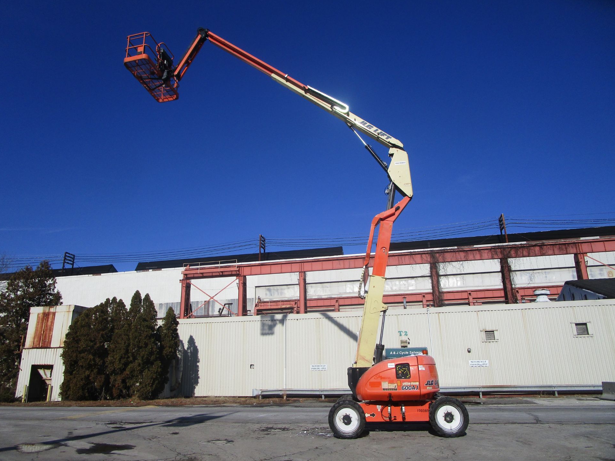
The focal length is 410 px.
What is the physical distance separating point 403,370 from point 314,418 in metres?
4.92

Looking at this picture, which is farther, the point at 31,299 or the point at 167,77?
the point at 31,299

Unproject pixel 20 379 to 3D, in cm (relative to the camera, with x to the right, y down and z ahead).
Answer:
(-1622, 846, 2329)

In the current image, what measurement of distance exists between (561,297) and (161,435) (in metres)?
27.4

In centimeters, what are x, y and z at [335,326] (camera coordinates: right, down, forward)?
(150, 516, 2214)

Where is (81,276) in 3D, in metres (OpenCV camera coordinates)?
(-27.98, 5.70, 51.10)

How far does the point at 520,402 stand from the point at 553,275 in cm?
2423

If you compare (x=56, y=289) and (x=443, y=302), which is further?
(x=56, y=289)

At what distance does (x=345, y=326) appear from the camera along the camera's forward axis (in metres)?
21.9

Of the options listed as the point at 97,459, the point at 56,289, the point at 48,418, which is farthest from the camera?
the point at 56,289

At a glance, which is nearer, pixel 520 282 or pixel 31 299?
pixel 31 299

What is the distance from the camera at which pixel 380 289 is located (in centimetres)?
1123

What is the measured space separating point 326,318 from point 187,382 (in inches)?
351

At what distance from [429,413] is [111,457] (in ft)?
22.3

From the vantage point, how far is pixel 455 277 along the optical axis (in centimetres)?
3763

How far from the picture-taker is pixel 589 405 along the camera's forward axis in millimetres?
15055

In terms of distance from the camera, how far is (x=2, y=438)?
1015 centimetres

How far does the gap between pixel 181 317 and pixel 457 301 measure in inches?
924

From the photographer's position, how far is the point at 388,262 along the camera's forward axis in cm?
3438

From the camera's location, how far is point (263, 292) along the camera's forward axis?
44.6 meters

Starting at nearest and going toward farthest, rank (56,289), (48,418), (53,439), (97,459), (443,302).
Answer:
1. (97,459)
2. (53,439)
3. (48,418)
4. (443,302)
5. (56,289)

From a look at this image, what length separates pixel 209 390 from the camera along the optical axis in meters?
23.0

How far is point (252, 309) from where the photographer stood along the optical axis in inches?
1769
